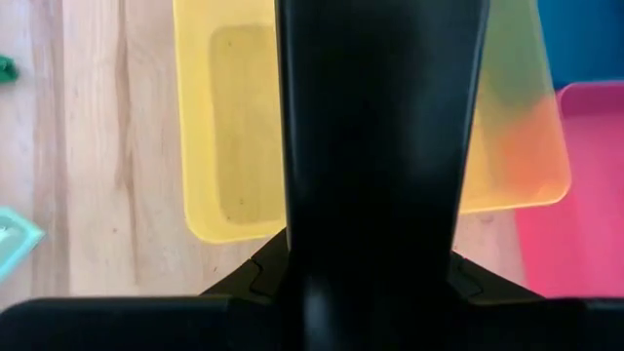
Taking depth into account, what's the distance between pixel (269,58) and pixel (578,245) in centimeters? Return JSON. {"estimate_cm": 32.0}
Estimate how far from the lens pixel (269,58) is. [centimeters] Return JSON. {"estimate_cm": 26.9}
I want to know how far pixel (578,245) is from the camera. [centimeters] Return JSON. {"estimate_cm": 28.2}
